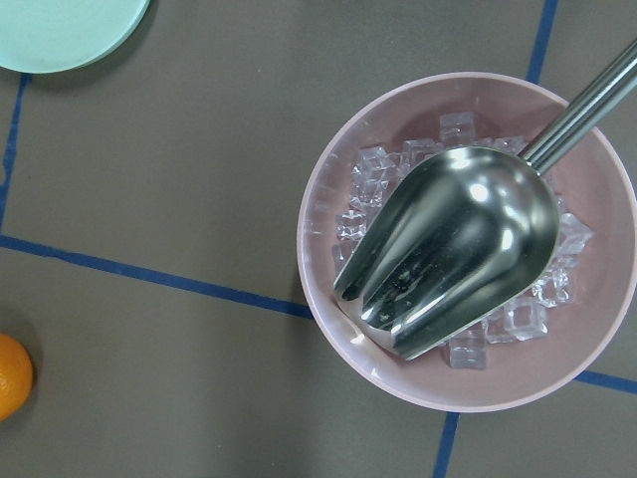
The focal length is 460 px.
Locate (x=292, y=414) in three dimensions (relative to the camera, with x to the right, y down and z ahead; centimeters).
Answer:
(-2.3, 14.5, 37.6)

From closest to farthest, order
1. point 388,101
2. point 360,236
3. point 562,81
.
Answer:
point 388,101
point 360,236
point 562,81

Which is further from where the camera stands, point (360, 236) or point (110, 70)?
point (110, 70)

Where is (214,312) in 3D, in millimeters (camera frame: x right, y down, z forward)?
(-86, 61, 378)

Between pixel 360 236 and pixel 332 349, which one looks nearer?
pixel 360 236

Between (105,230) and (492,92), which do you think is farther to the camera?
(105,230)

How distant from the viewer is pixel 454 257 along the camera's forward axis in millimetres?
286

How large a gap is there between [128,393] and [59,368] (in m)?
0.063

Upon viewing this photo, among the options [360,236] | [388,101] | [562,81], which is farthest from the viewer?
[562,81]

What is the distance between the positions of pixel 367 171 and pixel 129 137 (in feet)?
0.658

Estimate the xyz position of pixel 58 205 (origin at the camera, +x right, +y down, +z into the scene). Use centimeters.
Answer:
(-21.8, -2.7, 38.3)

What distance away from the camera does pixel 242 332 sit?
0.377 m

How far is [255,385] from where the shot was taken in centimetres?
37.7

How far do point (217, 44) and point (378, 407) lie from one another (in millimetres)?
323

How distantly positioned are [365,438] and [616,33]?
1.238 feet

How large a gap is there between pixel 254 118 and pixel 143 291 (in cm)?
16.9

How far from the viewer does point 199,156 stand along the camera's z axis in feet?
1.237

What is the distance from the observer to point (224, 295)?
0.378 metres

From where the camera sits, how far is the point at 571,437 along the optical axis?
0.364 m

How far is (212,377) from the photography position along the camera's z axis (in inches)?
14.93

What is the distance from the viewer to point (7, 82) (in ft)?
1.260

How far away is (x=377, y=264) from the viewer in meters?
0.297

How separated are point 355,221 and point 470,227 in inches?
3.41
